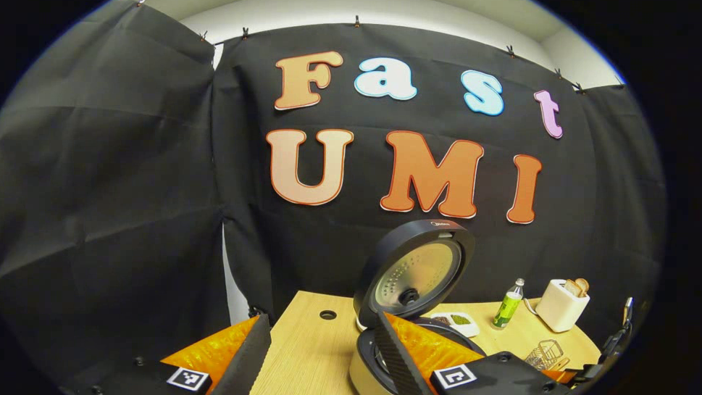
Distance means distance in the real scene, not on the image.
* **point (462, 100)–point (418, 317) distance:** 85.4 centimetres
* **point (195, 199) distance from lens:** 75.4 centimetres
* **which nearer point (323, 288) or point (439, 196):** point (439, 196)
* **estimated depth of point (174, 271):** 58.2 centimetres
* **far object point (462, 100) vs point (418, 317):** point (462, 100)
* **point (459, 364) depth from viewpoint:** 7.1 centimetres
